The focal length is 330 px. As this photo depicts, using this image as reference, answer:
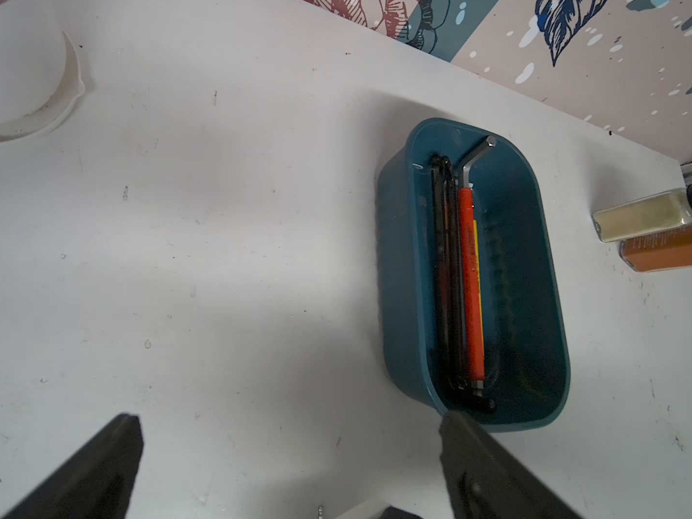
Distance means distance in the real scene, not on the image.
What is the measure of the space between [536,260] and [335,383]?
22.5 centimetres

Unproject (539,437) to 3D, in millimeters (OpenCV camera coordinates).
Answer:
(196, 172, 391)

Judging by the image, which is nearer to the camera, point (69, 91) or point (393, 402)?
point (69, 91)

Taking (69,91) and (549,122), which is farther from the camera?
(549,122)

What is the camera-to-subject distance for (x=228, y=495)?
0.232 metres

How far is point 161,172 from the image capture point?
0.246m

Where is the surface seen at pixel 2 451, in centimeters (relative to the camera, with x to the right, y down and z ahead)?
(-20.8, 11.0, 17.2)

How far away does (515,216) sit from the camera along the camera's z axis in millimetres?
374

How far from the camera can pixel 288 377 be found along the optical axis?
0.268 m

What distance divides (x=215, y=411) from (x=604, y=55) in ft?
2.040

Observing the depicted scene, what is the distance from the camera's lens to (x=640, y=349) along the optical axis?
513mm

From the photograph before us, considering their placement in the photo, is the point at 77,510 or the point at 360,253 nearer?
the point at 77,510

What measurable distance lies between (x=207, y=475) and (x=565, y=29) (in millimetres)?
596

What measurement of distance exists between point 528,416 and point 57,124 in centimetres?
43.2

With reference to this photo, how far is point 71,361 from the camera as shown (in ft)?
0.644

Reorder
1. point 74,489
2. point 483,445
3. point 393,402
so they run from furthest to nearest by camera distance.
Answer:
point 393,402 → point 483,445 → point 74,489

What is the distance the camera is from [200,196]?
25.8 cm

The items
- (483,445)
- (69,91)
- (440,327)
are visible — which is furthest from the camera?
(440,327)

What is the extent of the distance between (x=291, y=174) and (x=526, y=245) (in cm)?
24.4

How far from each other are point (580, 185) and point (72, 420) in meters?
0.647

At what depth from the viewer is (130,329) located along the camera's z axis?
0.217 m

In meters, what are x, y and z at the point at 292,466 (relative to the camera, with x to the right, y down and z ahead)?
(-0.043, 0.149, 0.258)

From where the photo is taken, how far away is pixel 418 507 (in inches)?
11.99
